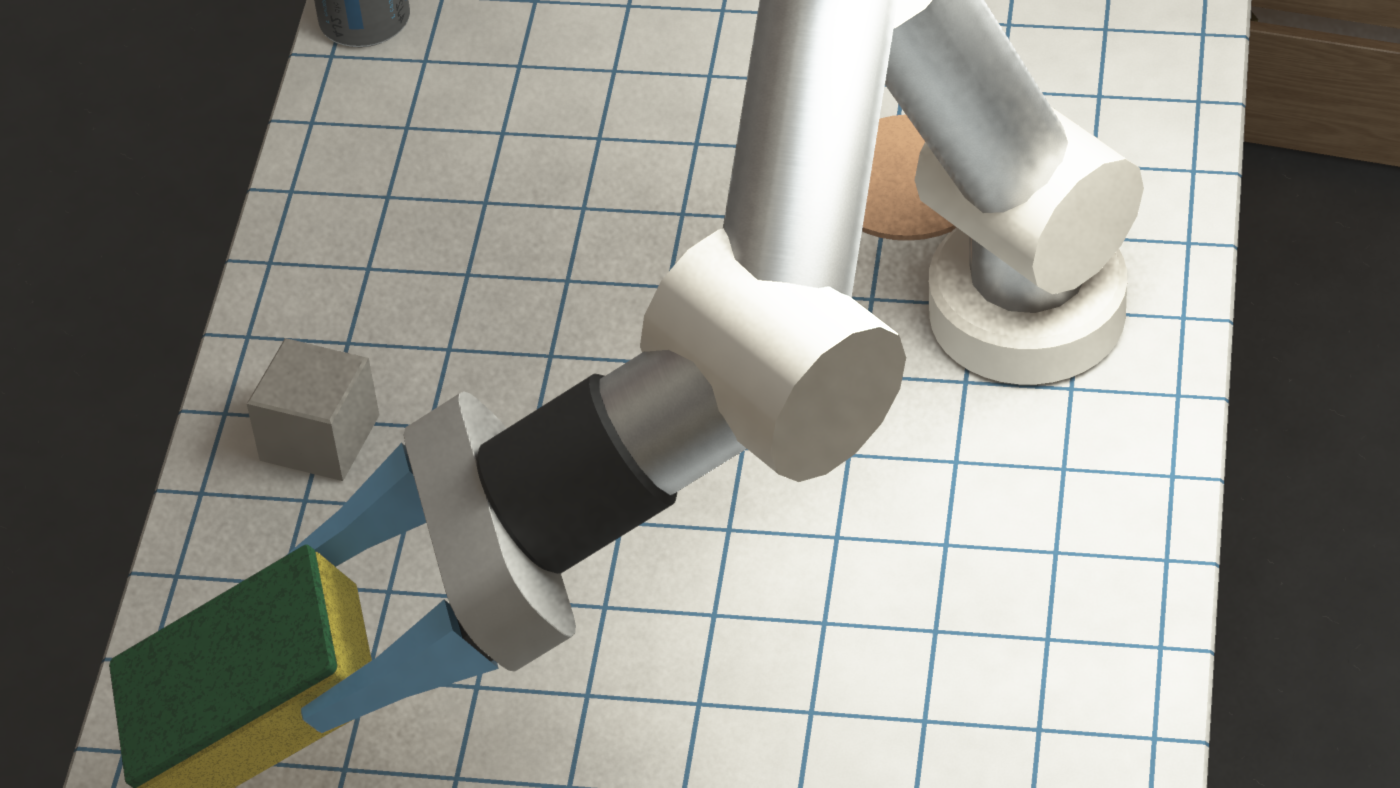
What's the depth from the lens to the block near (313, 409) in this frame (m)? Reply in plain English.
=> The depth at the block near (313, 409) is 1.83 meters.
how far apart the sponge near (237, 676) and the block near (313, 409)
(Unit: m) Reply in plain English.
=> The distance of the sponge near (237, 676) from the block near (313, 409) is about 0.25 meters.
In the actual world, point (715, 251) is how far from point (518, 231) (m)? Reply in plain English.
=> Between point (715, 251) and point (518, 231), the distance is 0.43 meters.
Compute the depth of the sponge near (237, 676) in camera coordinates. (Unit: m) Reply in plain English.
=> The camera is separated from the sponge near (237, 676) by 1.60 meters.
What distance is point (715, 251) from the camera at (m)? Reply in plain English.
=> From where the picture was taken, point (715, 251) is about 1.55 meters away.
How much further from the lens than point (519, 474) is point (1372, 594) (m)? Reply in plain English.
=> The additional distance from the camera to point (1372, 594), beyond point (519, 474), is 1.14 meters.
